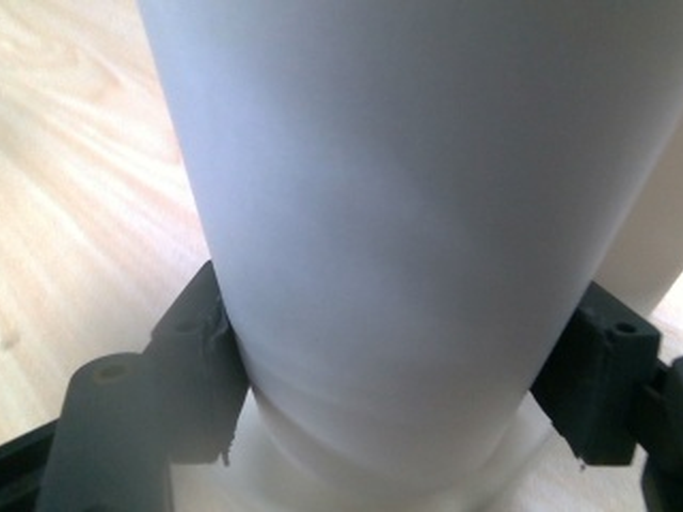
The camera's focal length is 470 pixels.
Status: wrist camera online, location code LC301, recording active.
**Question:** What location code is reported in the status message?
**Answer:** The reported location code is LC301.

**Question:** Looking at this photo, what's the depth of the surface at (372, 451), in millimeters?
**Answer:** 76 mm or so.

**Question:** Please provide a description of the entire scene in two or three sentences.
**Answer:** A smooth, pale object with a rounded, tapering form fills the centre of the view, with a dark gripper jaw on either side of it. Beneath it is a light surface with a wood-grain pattern. Another pale form is partly visible behind it on the right.

**Question:** The surface at (624, 378) — depth, in millimeters?
**Answer:** It's 69 mm away.

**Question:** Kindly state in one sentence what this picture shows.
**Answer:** The picture shows a close view of a plain, pale, tapering object positioned between two dark gripper jaws above a light wood-grain surface.

**Question:** What depth does the camera see the point at (391, 244) at, in millimeters?
**Answer:** Roughly 47 mm from the viewpoint.

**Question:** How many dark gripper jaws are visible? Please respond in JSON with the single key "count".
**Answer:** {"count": 2}

